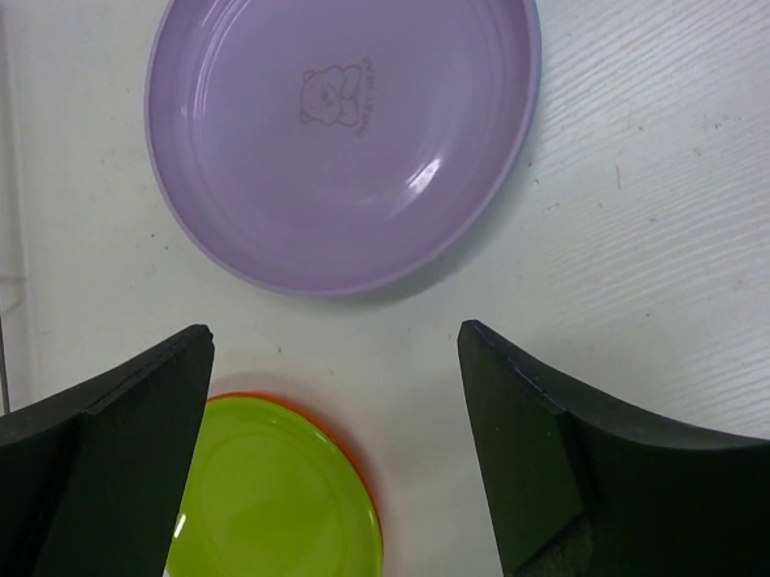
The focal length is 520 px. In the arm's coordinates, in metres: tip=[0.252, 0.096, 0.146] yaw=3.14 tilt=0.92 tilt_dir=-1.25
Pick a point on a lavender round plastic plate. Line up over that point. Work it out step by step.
Lavender round plastic plate: at (343, 92)
Going straight down, the gripper lands at: (438, 298)
Error right in the picture ~ -0.044 m
Error up in the picture ~ 0.106 m
Picture right, in the arm's axes = (cos(yaw), sin(yaw)) = (cos(3.14), sin(3.14)) = (-1.000, 0.002)
Picture up, in the arm's axes = (-sin(yaw), cos(yaw)) = (-0.002, -1.000)
Move = error right * picture right + error up * picture up = -0.044 * (-1.000, 0.002) + 0.106 * (-0.002, -1.000) = (0.044, -0.106) m
New position = tip + move = (0.252, 0.096) + (0.044, -0.106) = (0.296, -0.010) m
Length of the move = sqrt(0.044**2 + (-0.106)**2) = 0.115 m
Lined up before the move (within 0.02 m)? 0.115 >= 0.02, so no
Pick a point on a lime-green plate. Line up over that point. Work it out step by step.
Lime-green plate: at (276, 504)
Going straight down, the gripper lands at: (438, 298)
Error right in the picture ~ -0.093 m
Error up in the picture ~ -0.119 m
Picture right, in the arm's axes = (cos(yaw), sin(yaw)) = (cos(3.14), sin(3.14)) = (-1.000, 0.002)
Picture up, in the arm's axes = (-sin(yaw), cos(yaw)) = (-0.002, -1.000)
Move = error right * picture right + error up * picture up = -0.093 * (-1.000, 0.002) + (-0.119) * (-0.002, -1.000) = (0.093, 0.119) m
New position = tip + move = (0.252, 0.096) + (0.093, 0.119) = (0.345, 0.215) m
Length of the move = sqrt(0.093**2 + 0.119**2) = 0.151 m
Lined up before the move (within 0.02 m)? 0.151 >= 0.02, so no
